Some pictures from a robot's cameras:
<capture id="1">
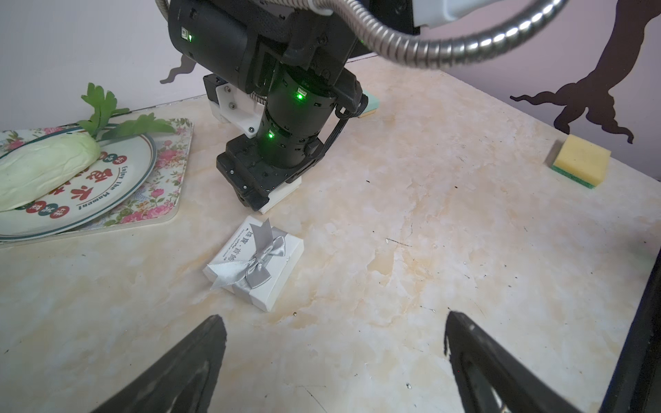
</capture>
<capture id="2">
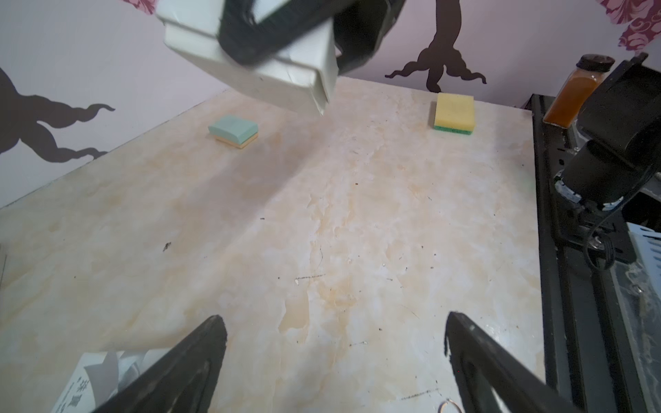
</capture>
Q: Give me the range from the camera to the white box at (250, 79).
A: 110 millimeters
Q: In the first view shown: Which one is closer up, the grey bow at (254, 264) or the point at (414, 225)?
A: the grey bow at (254, 264)
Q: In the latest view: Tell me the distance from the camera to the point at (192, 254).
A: 287 millimeters
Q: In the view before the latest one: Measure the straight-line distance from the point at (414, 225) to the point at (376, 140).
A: 187 millimeters
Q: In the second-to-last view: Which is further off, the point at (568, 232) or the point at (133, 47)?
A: the point at (133, 47)
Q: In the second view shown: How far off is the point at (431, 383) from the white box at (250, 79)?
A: 251 millimeters
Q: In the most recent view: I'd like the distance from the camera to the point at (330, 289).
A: 254 millimeters
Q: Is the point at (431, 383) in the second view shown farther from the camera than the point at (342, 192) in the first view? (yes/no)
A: no
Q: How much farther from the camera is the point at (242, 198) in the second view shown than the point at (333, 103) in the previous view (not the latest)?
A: 165 millimeters
